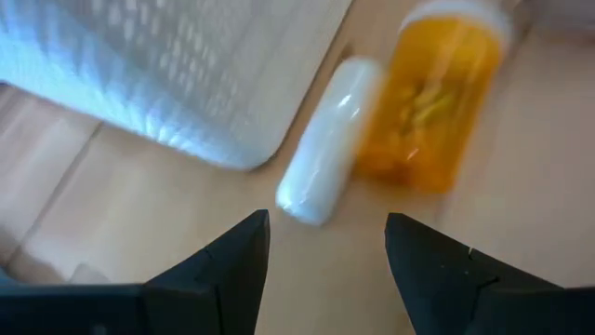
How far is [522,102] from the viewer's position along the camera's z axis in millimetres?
148

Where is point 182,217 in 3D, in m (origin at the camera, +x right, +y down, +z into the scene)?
(-0.068, 0.027, 0.173)

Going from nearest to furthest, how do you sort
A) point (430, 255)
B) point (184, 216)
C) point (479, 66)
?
point (430, 255) < point (479, 66) < point (184, 216)

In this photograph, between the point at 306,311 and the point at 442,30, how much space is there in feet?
0.464

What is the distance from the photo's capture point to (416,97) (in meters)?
0.132

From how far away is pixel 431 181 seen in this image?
5.28 inches

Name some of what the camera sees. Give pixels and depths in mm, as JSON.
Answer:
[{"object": "orange bottle", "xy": [432, 93], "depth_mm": 130}, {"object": "white cylinder", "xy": [321, 154], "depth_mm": 140}]

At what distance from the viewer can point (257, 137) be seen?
0.137 meters

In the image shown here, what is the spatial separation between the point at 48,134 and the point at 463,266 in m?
0.279

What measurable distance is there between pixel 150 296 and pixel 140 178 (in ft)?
0.570

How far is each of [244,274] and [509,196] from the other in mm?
125

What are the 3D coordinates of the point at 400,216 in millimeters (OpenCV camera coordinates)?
(33, 15, 99)

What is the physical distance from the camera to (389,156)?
5.18 inches

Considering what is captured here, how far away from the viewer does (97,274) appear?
6.86 inches

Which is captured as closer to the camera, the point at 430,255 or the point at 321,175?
the point at 430,255

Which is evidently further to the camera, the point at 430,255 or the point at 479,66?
the point at 479,66

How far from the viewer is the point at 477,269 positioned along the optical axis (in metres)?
0.064

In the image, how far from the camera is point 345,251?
146 mm
